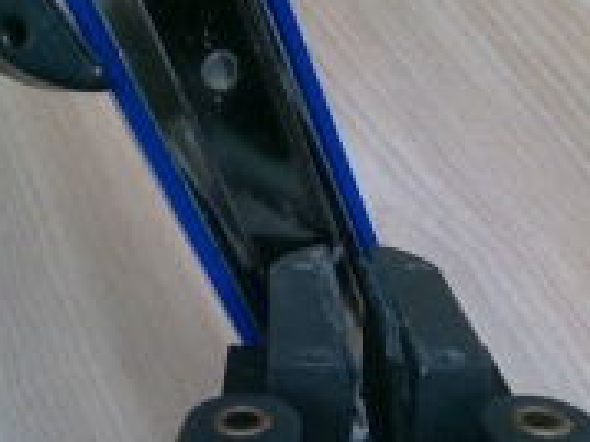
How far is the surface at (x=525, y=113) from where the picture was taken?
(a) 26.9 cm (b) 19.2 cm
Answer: b
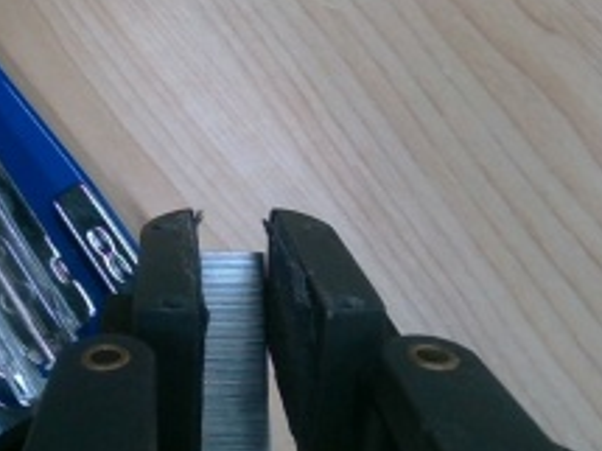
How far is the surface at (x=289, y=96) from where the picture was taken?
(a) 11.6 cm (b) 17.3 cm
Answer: b
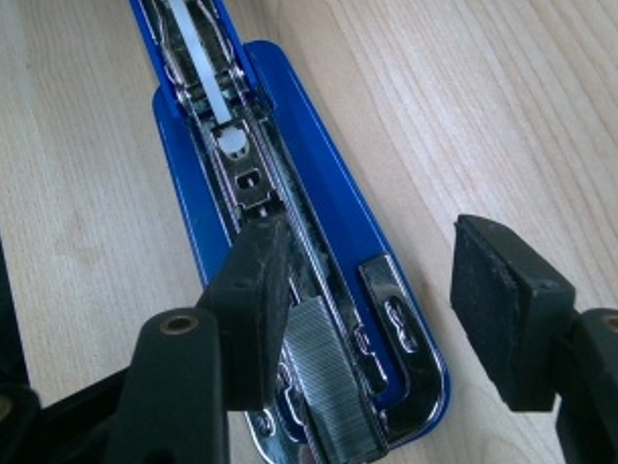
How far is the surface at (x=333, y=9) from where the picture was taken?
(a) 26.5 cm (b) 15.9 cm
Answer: b
